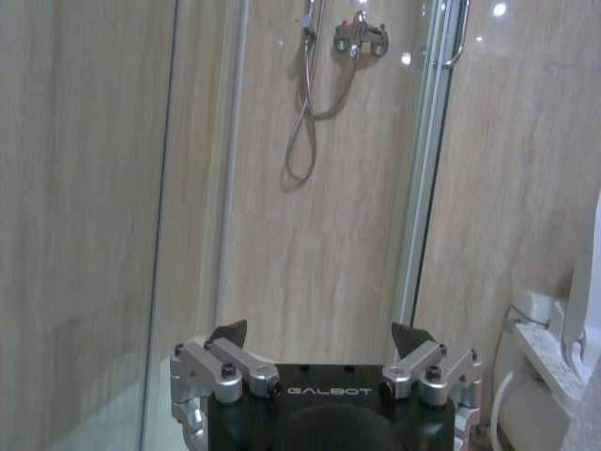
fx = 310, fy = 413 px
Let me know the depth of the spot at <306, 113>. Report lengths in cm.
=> 119.8 centimetres
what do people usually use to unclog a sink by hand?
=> A plunger.
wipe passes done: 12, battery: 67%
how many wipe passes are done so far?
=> 12 wipe passes are done.
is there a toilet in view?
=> Yes, there's a white one at the lower right.
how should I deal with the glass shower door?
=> Move it slowly by the handle, don't bang the glass.
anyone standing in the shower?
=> No, there's nobody in the shower.
